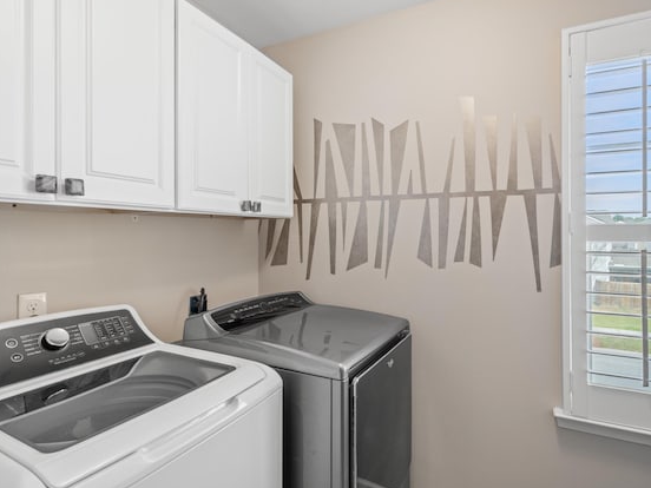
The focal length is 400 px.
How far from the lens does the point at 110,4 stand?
3.86ft

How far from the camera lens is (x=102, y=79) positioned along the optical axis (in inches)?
45.5

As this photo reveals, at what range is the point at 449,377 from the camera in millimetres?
1864

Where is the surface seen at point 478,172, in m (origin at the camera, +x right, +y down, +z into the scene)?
(0.70, -0.33, 1.80)

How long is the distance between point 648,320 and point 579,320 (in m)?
0.22

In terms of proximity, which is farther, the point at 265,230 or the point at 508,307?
the point at 265,230

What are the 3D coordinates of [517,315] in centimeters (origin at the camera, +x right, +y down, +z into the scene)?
(84, 31, 173)

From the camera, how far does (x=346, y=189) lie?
6.96 ft

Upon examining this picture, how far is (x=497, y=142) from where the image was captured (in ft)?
5.78

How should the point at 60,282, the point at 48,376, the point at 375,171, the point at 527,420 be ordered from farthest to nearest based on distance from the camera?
the point at 375,171 → the point at 527,420 → the point at 60,282 → the point at 48,376

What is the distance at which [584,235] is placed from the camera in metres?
1.58

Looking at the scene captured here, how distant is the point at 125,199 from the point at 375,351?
1012 mm

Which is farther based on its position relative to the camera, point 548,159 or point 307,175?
point 307,175

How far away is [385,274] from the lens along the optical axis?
6.62ft

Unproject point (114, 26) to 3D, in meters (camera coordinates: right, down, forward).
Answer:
(-0.63, -0.65, 1.19)

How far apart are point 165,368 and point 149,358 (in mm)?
80

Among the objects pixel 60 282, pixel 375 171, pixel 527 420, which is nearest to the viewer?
pixel 60 282

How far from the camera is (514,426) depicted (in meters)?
1.72

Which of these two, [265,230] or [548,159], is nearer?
[548,159]

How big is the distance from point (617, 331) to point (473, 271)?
579 mm

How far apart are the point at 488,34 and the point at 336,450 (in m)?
1.82

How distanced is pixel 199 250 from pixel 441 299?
1.22m

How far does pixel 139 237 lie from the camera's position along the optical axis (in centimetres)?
172
